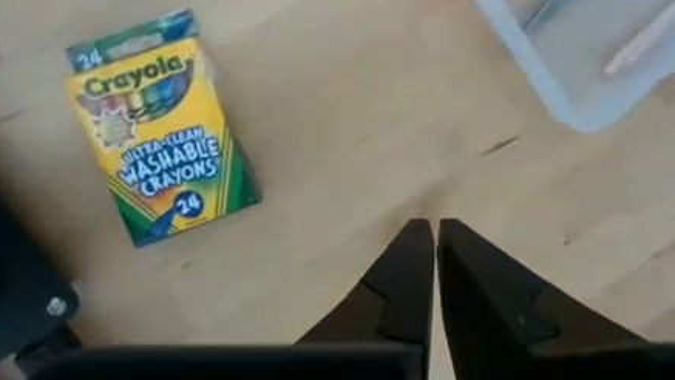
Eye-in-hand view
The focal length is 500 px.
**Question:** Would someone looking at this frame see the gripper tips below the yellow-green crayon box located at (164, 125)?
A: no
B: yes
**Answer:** B

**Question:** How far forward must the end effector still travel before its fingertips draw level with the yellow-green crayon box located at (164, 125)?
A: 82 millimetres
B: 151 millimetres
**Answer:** B

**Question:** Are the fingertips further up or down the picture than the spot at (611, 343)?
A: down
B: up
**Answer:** B

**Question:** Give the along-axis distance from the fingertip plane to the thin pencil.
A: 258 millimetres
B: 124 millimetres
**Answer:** A

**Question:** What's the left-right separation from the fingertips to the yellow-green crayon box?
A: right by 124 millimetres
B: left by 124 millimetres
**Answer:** B

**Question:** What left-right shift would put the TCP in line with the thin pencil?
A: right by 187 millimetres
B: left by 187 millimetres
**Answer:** A

